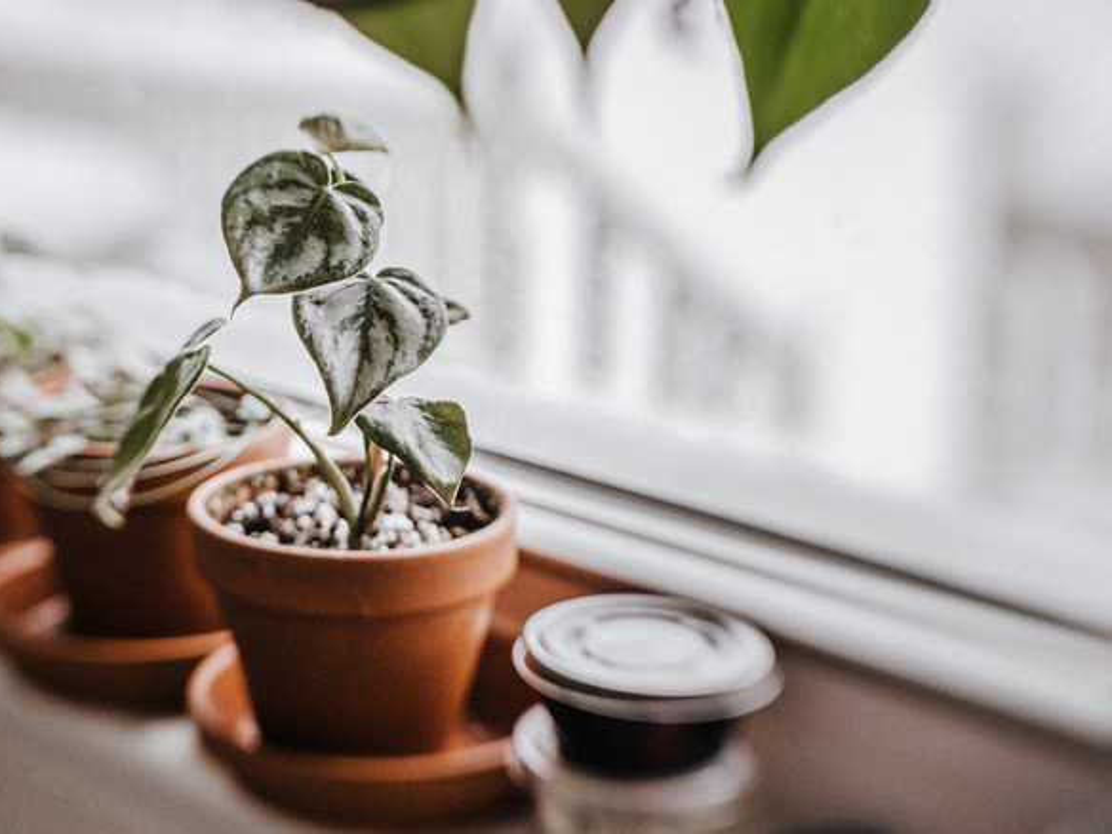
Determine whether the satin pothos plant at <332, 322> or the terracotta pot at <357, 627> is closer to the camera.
The satin pothos plant.

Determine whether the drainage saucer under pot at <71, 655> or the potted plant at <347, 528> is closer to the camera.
The potted plant.

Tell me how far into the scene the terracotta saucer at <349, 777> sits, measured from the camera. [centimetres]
Approximately 43.3 centimetres.

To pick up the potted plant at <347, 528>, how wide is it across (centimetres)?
Approximately 10.2 centimetres.

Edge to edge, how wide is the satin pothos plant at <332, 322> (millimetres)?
Approximately 97 millimetres.

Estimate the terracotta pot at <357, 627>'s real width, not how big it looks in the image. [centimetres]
Approximately 8.1 centimetres.

